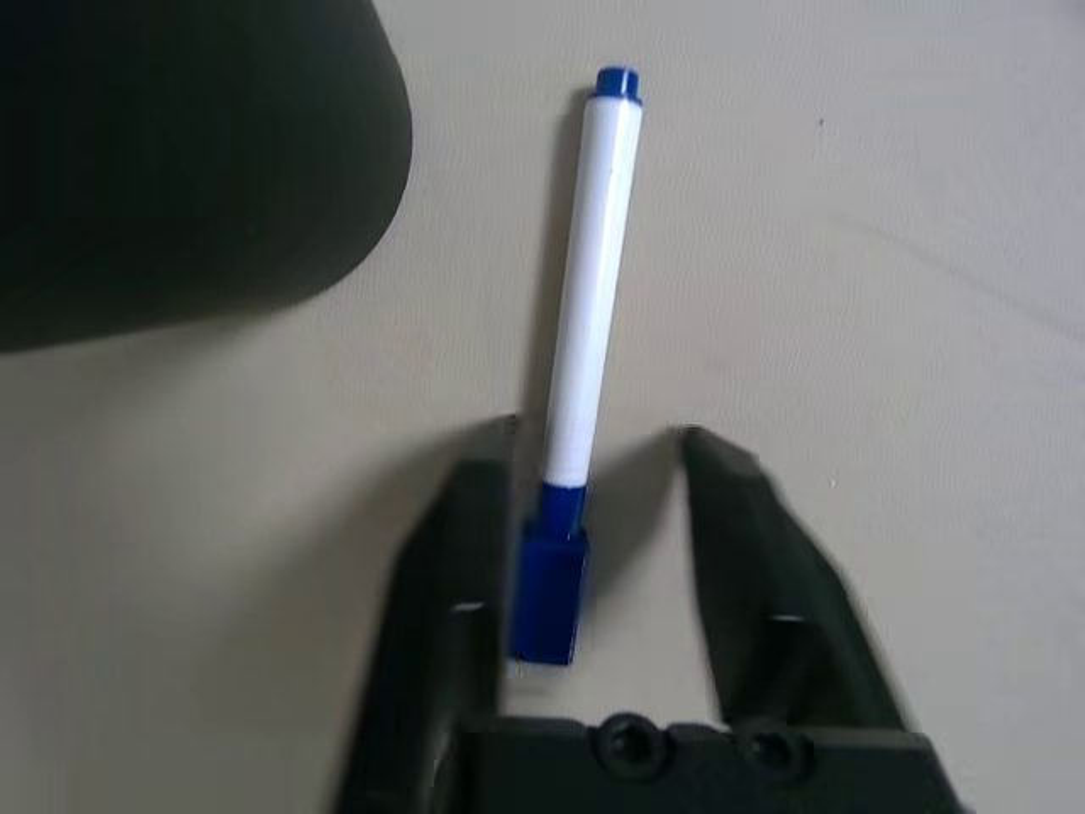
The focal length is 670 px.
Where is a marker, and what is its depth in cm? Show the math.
Location: (555, 541)
Opposite edges: (538, 662), (621, 67)
Span in pixels = √((621 - 538)² + (662 - 67)²) = 601 px
Real span ≈ 10.5 cm
Distance = focal length · real span / span in pixels = 670 · 10.5 / 601 = 11.7 cm
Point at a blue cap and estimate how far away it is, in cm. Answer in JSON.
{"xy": [616, 83], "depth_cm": 11.2}
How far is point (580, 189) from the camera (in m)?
0.115
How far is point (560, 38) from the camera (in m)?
0.116
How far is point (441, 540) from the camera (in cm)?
8.5
